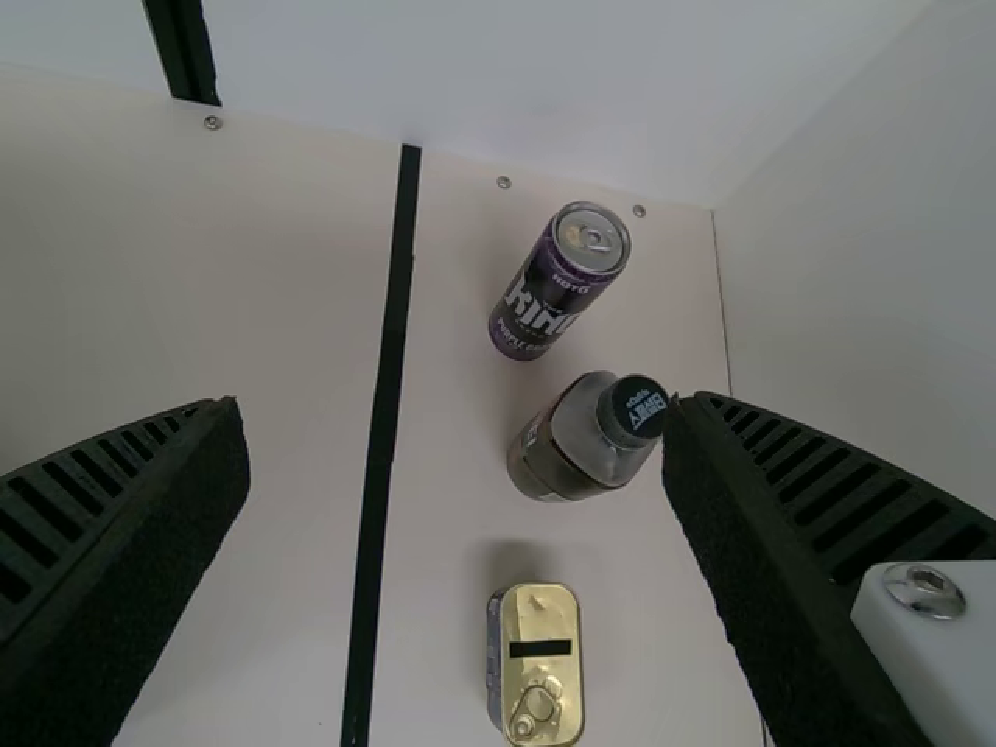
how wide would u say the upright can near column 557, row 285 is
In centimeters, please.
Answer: Around 5.4 cm
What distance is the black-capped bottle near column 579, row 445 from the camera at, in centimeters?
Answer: Around 36.9 cm
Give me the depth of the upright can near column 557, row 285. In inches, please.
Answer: Around 15.8 in
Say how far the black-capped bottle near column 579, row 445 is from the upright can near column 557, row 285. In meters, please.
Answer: Around 0.107 m
